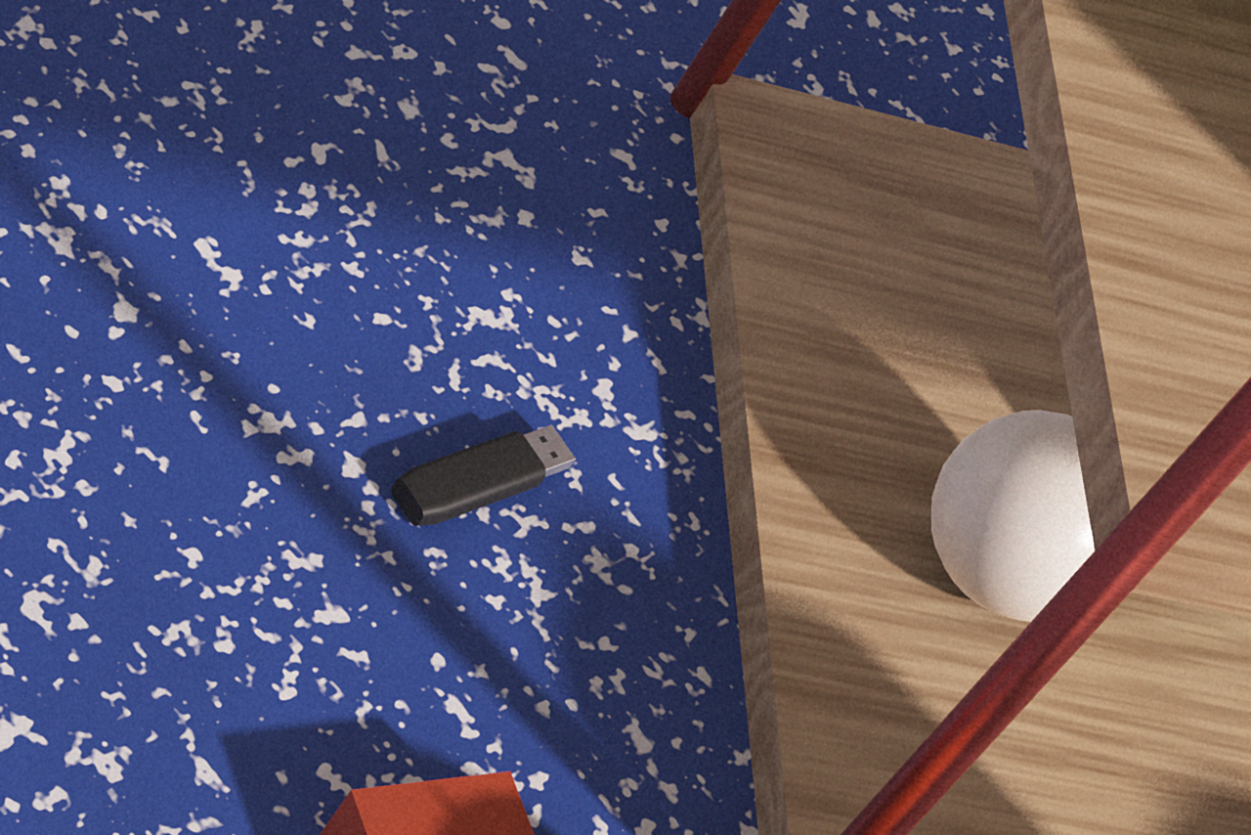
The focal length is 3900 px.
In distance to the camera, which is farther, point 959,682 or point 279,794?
point 959,682

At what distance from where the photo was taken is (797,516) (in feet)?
3.444

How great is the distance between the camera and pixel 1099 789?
1.037 m

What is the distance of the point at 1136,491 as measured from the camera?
2.817 feet

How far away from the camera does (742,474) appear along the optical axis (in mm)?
1058

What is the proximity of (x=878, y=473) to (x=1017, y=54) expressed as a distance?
160mm

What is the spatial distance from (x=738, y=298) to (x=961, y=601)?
0.353 ft

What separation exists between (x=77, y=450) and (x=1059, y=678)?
0.273 metres

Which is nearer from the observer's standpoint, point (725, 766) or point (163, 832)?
point (163, 832)

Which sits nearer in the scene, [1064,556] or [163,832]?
[163,832]

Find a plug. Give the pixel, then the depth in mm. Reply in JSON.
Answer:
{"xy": [480, 475], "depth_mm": 1021}

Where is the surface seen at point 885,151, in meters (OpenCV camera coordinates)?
(0.077, -0.079, 1.152)

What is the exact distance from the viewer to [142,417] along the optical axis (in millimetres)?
997

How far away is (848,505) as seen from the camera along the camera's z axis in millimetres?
1060

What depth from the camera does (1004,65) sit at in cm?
122.4

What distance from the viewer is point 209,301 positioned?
40.53 inches

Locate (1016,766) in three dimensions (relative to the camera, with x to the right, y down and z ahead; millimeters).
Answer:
(103, 92, 1030)

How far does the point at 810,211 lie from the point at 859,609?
5.47 inches
